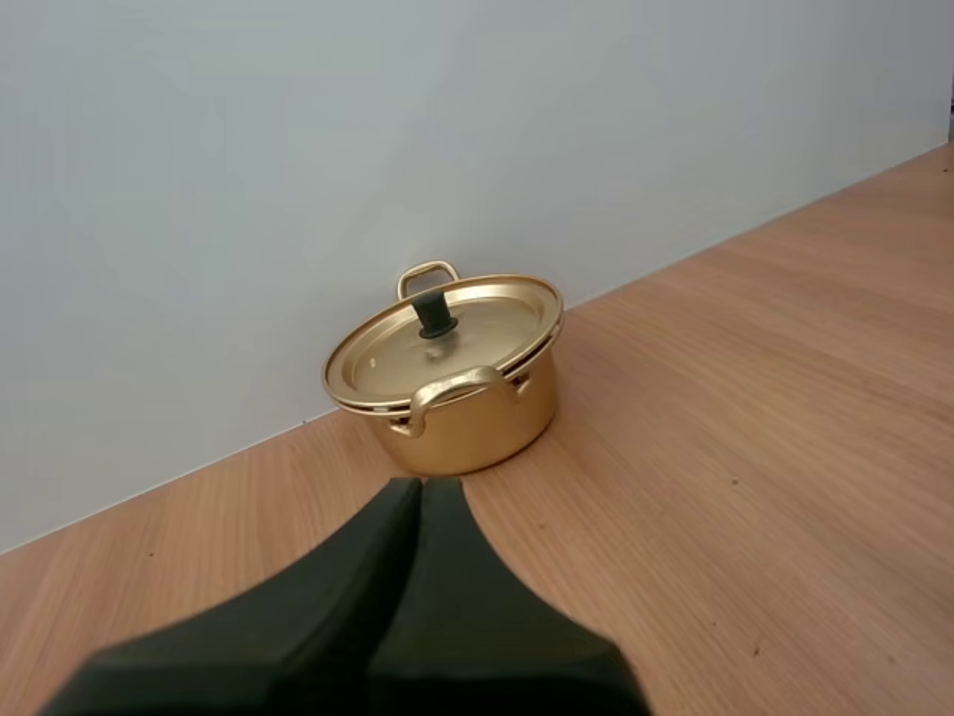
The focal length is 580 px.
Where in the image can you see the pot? (x=455, y=413)
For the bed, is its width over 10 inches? Not in frame.
